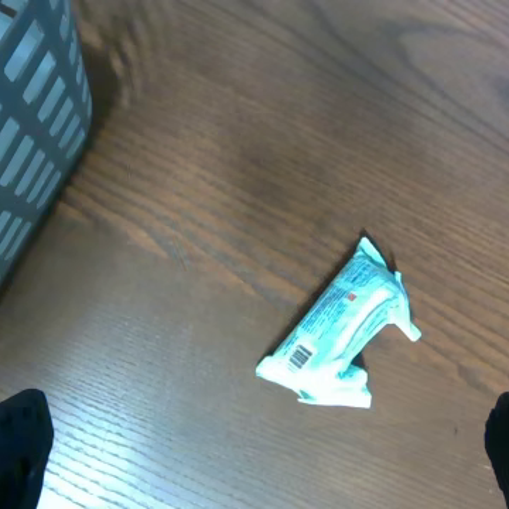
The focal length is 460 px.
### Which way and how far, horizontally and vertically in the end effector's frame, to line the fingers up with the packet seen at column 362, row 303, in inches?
2.6 inches to the right, 3.8 inches down

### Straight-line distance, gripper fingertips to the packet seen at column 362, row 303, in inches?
9.0 inches

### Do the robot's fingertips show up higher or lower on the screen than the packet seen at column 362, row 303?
lower

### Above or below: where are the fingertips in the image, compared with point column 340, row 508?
above

